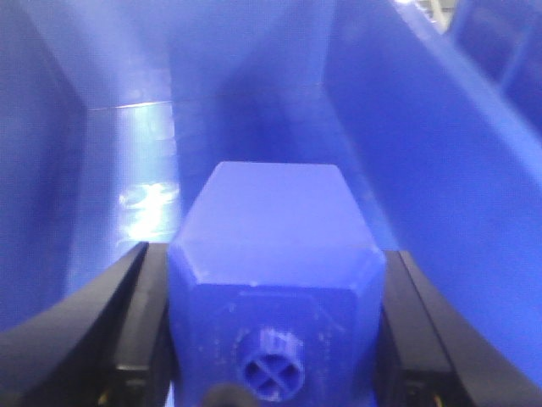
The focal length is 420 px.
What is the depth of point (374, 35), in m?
0.354
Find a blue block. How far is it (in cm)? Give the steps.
Pixel: (277, 262)
Opposite edges: (170, 284), (382, 284)
Apparent size = 382 - 170 = 212 px
Real size ≈ 4.2 cm
Distance = focal length * real size / apparent size = 420 * 4.2 / 212 = 8.3 cm
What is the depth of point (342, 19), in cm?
41.3
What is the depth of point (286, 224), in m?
0.093
